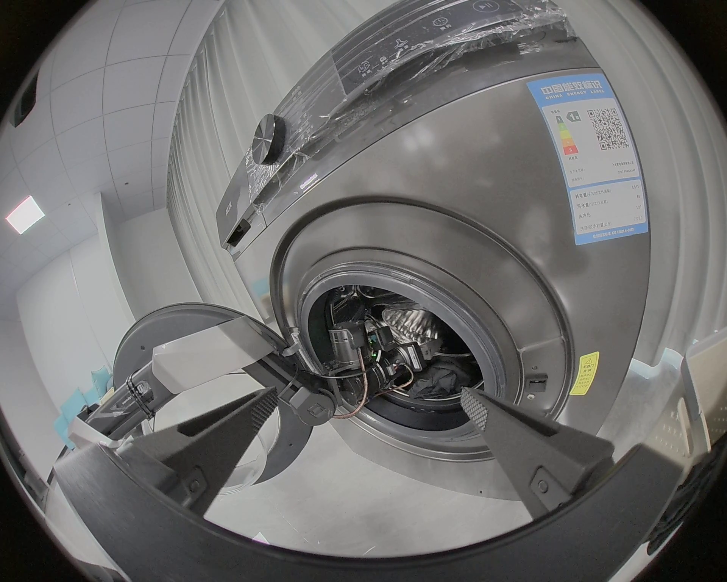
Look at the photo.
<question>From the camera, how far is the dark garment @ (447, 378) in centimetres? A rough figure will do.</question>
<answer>38 cm</answer>
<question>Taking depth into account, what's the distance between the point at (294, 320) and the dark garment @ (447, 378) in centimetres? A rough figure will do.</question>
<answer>34 cm</answer>
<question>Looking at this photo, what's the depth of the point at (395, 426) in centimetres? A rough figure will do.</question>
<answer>33 cm</answer>
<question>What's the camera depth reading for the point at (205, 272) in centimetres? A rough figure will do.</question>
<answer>207 cm</answer>
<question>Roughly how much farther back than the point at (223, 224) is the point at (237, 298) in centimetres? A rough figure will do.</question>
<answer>133 cm</answer>
